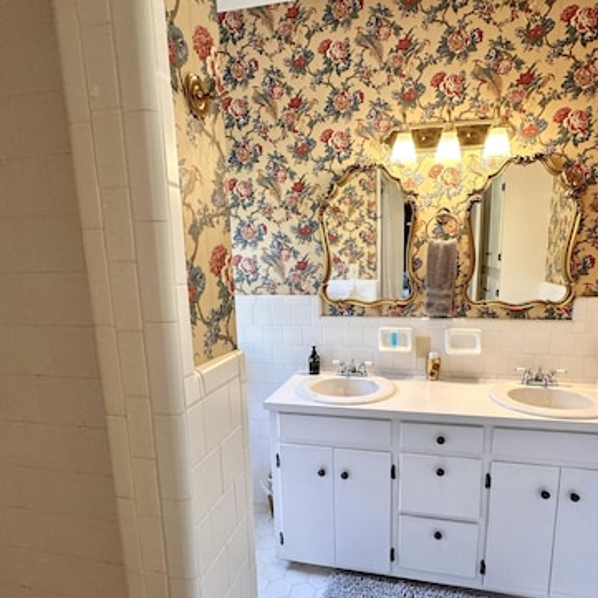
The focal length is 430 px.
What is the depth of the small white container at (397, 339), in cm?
224.0
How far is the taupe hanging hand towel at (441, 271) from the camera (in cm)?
213.1
